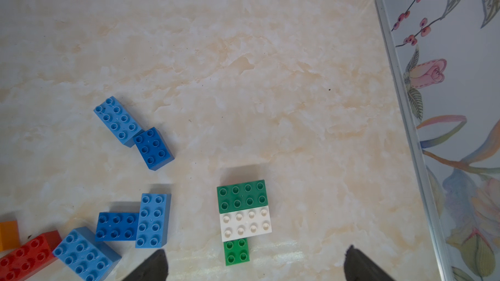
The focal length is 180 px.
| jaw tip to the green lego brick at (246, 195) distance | 15.0 cm |
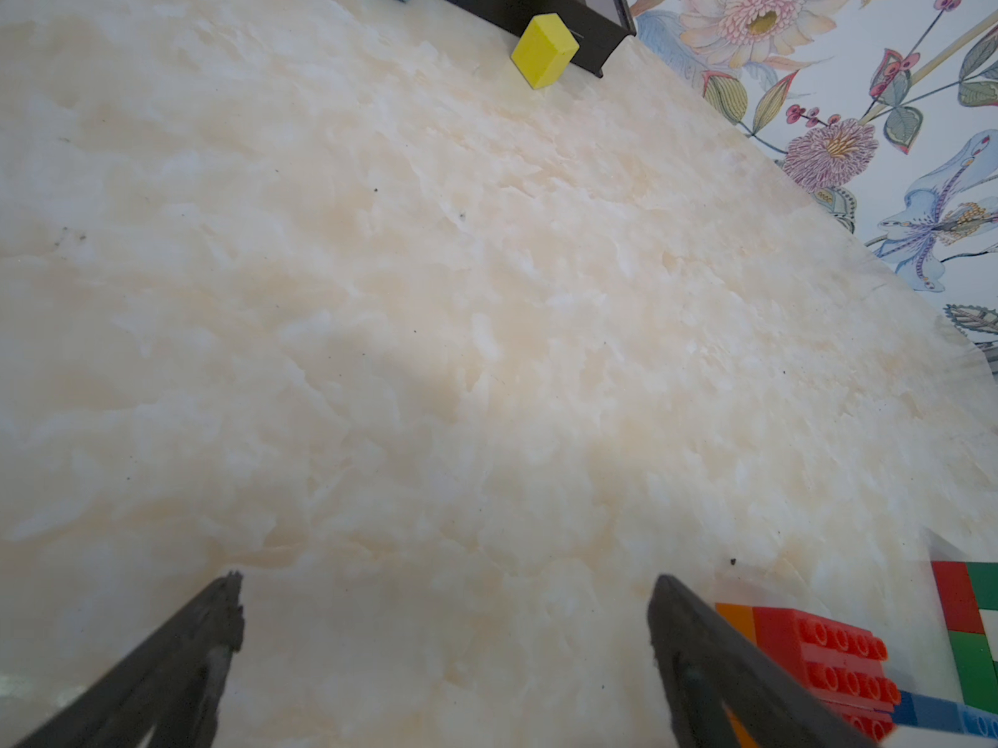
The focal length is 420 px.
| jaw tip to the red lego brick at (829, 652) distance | 21.4 cm |
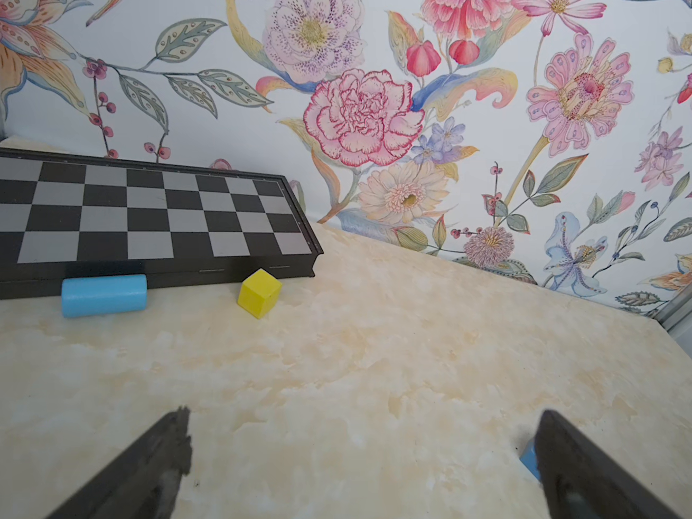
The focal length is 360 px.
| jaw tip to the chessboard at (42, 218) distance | 35.4 cm |
